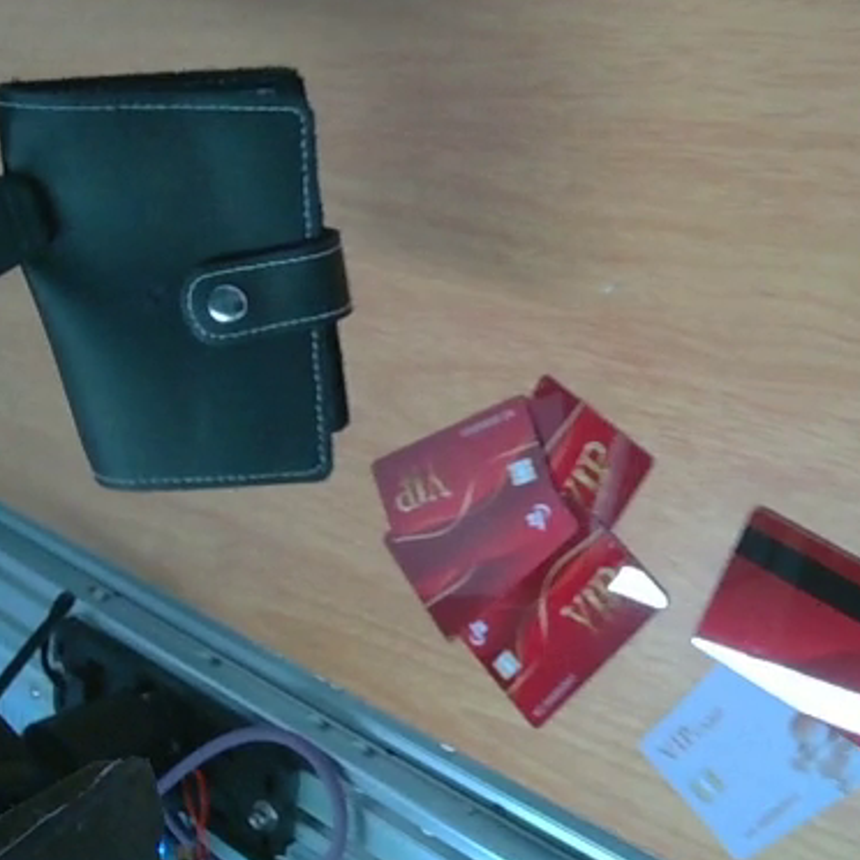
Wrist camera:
Compared with panning right, does panning the camera left carry less or more chance of the metal snap stud at (227,301) blocking the middle of the view?
more
Which horizontal direction in the image must a gripper holding the red VIP credit card at (597,468) go to deliver it to the metal snap stud at (227,301), left or right?
left
Is the pixel column number of the red VIP credit card at (597,468) higher than that of the image's centre column?
yes
